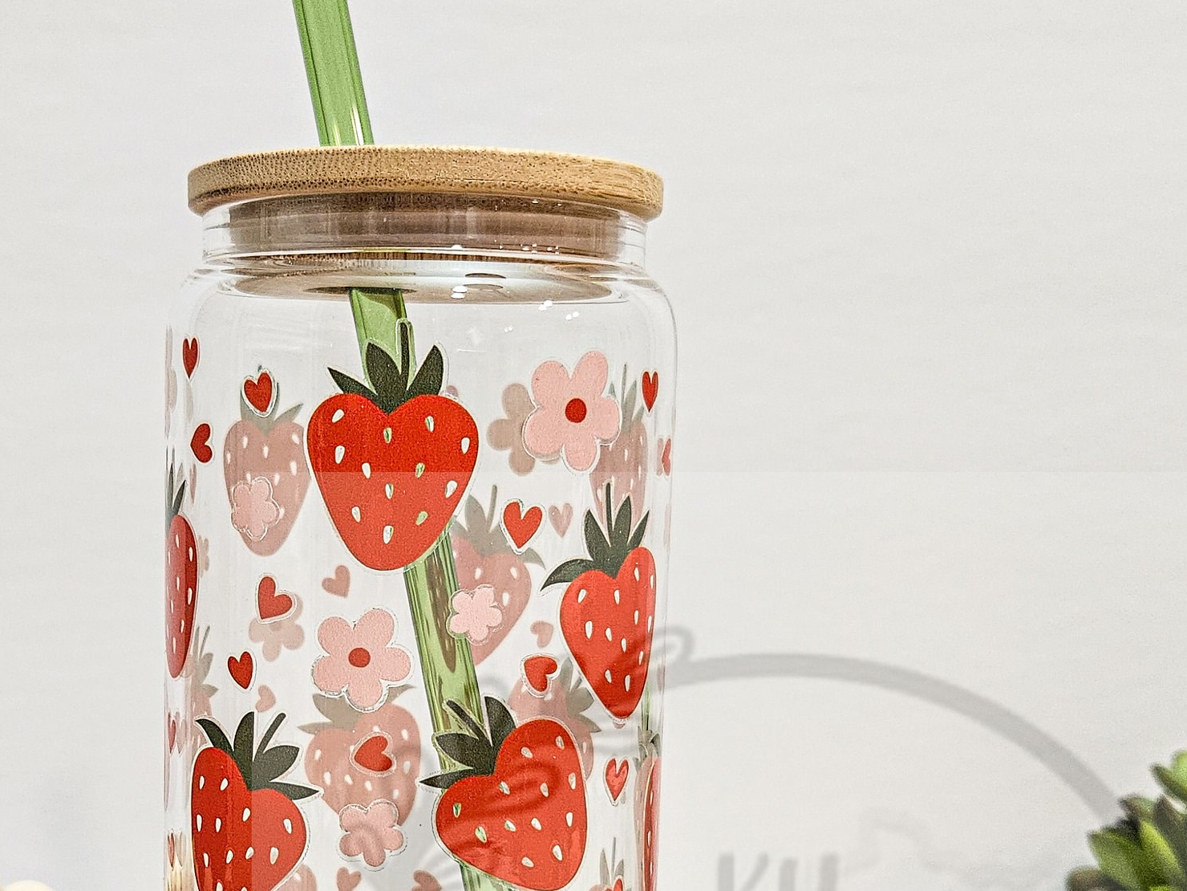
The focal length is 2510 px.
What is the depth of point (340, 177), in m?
0.33
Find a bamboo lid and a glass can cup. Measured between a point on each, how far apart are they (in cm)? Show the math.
Bamboo lid: pixel (423, 176), depth ~ 32.5 cm
Glass can cup: pixel (413, 687), depth ~ 34.7 cm
Offset in the image plane ~ 6.7 cm
Depth offset = 34.7 - 32.5 = 2.2 cm
Straight-line distance = sqrt(offset in the image plane**2 + depth offset**2) = sqrt(6.7**2 + 2.2**2) = 7.1 cm
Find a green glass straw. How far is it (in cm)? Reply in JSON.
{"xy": [384, 333], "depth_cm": 34.1}
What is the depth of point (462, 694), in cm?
34.8
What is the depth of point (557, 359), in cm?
34.7
